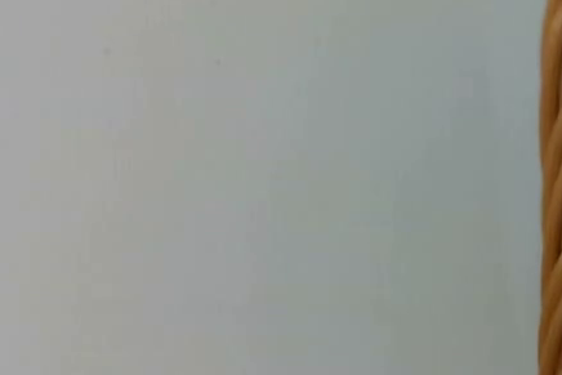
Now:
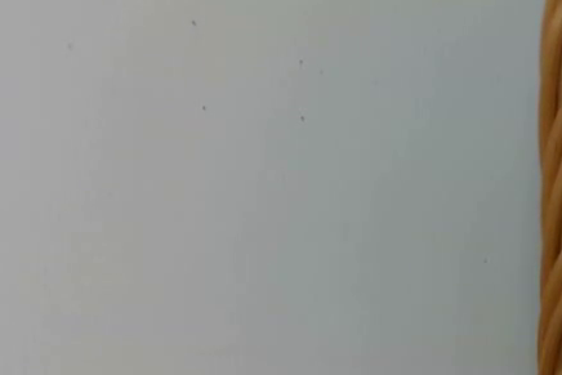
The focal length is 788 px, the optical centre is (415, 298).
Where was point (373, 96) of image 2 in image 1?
[279, 53]
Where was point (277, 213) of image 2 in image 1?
[174, 178]
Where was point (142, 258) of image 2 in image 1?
[25, 226]
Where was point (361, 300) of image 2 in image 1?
[271, 269]
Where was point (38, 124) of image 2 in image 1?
out of view
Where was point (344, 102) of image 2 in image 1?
[247, 60]
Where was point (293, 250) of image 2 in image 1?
[193, 217]
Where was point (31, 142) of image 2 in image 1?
out of view
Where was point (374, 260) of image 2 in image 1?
[285, 227]
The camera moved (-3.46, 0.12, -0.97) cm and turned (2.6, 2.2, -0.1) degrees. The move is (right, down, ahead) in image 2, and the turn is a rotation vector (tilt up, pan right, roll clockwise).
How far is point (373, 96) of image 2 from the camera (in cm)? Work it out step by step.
In image 1: (279, 53)
Lens distortion: small
Without the rotation = (279, 53) rotated by (-2.6, -2.2, 0.1) degrees = (250, 90)
Disparity in x = 250 - 373 = -123 px
Pixels from centre = 250 - 415 = -165 px
Depth = (focal length × move right - pixels from centre × move ahead) / disparity = (788 × (-3.46) - (-165) × (-0.97)) / (-123) = (-2726.48 - 160.05) / (-123) = -2886.53 / (-123) = 23.5 cm
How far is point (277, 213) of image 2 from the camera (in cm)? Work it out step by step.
In image 1: (174, 178)
Lens distortion: small
Without the rotation = (174, 178) rotated by (-2.6, -2.2, 0.1) degrees = (142, 213)
Disparity in x = 142 - 277 = -135 px
Pixels from centre = 142 - 415 = -273 px
Depth = (focal length × move right - pixels from centre × move ahead) / disparity = (788 × (-3.46) - (-273) × (-0.97)) / (-135) = (-2726.48 - 264.81) / (-135) = -2991.29 / (-135) = 22.2 cm
